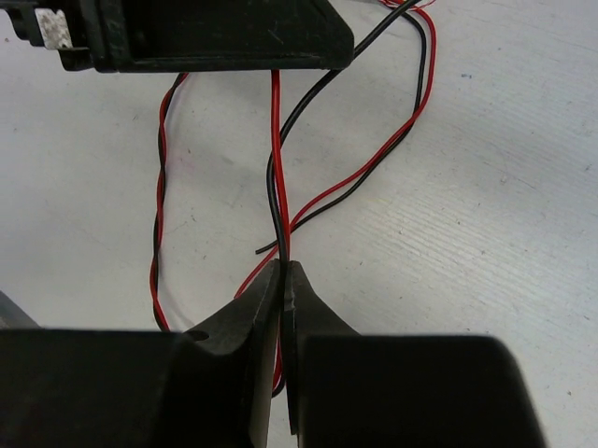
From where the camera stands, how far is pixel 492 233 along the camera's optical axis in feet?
0.77

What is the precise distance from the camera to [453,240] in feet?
0.79

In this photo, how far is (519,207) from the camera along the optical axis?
0.760 ft

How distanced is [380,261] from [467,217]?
6.3 cm

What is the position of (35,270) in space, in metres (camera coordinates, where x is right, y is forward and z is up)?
(-0.242, 0.331, -0.037)

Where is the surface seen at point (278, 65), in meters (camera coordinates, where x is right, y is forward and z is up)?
(-0.007, 0.129, 0.058)

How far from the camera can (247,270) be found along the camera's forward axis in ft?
0.90

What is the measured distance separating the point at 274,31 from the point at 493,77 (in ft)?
0.62

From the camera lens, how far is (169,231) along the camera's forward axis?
11.75 inches

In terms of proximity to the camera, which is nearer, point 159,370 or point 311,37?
point 159,370

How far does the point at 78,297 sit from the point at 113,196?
92 millimetres

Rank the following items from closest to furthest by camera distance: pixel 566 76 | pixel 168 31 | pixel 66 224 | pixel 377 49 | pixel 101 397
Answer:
pixel 101 397 → pixel 168 31 → pixel 566 76 → pixel 377 49 → pixel 66 224

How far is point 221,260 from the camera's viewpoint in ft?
0.93

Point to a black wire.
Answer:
(307, 97)

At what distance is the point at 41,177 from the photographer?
0.34 metres

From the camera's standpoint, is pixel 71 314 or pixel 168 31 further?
pixel 71 314

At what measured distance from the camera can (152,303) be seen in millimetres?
294

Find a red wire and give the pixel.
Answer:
(276, 112)

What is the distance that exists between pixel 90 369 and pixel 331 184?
0.24 m
